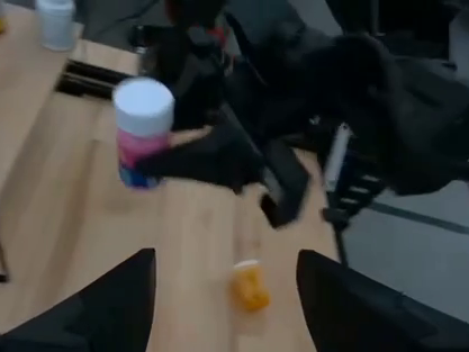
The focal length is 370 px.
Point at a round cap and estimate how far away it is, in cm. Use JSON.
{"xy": [143, 99], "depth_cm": 23.6}
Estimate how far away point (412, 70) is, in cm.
23.3
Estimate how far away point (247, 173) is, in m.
0.25
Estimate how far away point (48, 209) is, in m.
0.56
